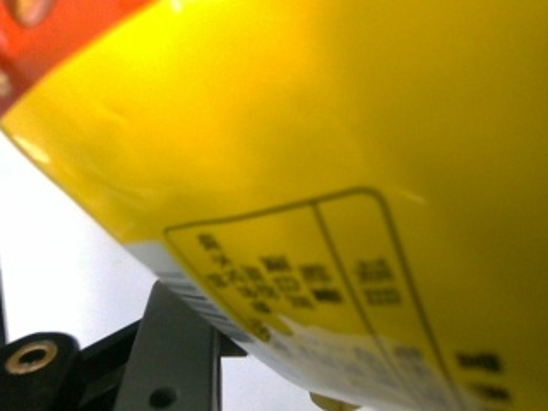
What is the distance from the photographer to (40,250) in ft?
0.578

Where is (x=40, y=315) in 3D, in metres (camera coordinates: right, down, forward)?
(-0.098, 0.046, 0.157)

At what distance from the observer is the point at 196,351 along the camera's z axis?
67 mm

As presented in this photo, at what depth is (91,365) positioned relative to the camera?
0.072 m

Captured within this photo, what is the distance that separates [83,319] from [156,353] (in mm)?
107

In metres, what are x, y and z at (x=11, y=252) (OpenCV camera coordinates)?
(-0.124, 0.022, 0.177)

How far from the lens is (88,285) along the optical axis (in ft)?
0.537

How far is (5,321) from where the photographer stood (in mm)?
157

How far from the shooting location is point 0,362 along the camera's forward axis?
0.211 ft

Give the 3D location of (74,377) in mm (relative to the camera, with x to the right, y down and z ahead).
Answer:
(-35, 31, 66)

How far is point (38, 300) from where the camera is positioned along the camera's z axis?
161mm

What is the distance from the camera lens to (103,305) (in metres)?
0.157

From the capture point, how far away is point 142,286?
161mm
